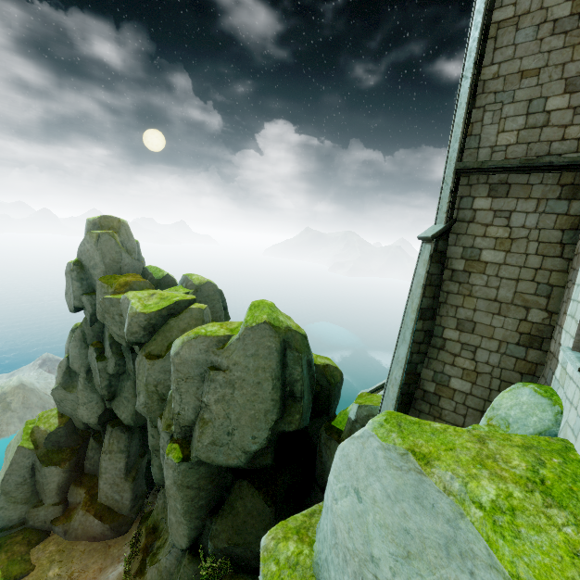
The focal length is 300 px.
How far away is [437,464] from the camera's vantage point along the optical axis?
4430 mm

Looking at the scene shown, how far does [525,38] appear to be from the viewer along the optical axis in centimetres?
763

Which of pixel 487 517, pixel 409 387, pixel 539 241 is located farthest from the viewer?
pixel 409 387

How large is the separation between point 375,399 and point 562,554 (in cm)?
844

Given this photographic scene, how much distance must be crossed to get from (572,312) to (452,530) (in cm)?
569

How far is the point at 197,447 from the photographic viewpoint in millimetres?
10111

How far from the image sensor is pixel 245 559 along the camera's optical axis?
33.3ft

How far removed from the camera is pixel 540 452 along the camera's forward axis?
460 centimetres

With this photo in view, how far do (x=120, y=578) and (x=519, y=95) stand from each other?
26.0 metres

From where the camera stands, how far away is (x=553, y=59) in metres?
7.37

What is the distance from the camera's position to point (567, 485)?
393 centimetres

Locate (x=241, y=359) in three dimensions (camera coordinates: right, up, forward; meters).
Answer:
(-1.66, -2.38, 10.08)

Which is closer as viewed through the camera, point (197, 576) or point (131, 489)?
point (197, 576)

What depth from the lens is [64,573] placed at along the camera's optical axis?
54.9ft

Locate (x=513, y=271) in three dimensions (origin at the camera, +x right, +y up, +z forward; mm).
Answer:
(6126, 517, 8131)

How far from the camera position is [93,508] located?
744 inches

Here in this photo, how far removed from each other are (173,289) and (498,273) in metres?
15.4

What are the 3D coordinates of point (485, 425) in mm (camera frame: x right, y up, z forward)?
(4297, -2982, 6500)

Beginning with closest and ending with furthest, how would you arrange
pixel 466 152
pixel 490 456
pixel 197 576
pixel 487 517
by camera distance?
pixel 487 517
pixel 490 456
pixel 466 152
pixel 197 576

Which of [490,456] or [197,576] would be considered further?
[197,576]

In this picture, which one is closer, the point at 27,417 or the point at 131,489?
the point at 131,489

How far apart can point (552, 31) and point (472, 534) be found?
10.9m

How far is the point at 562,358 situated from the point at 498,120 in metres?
6.26
